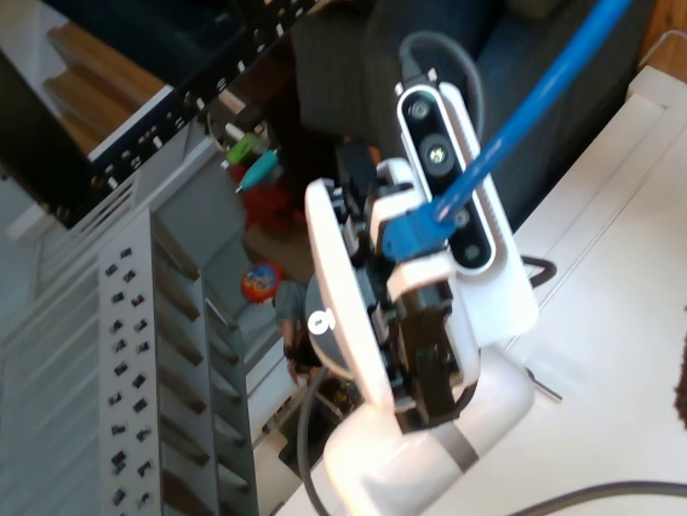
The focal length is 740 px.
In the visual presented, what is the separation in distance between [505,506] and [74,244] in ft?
10.060

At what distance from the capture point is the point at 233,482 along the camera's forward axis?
4.596m

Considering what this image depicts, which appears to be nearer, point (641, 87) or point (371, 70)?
point (371, 70)

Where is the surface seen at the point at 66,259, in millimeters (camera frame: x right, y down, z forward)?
(-1502, 10, 4050)

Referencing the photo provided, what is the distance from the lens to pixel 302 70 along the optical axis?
1.983 m

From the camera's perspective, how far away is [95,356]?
151.87 inches

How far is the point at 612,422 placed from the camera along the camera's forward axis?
65.70 inches

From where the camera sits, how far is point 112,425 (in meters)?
3.586

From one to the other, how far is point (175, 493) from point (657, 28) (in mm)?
2982

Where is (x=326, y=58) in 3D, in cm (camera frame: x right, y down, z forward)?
(-4.3, -50.2, 186.4)

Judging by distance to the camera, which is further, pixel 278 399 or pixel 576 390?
pixel 278 399

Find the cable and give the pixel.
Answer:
(540, 90)

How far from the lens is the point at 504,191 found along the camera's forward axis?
166.8cm

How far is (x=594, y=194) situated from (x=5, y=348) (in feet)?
10.524

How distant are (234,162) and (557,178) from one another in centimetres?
188.0

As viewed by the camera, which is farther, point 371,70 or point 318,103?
point 318,103

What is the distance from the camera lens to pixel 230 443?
4716 mm

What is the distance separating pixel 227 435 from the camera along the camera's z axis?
4.678 meters
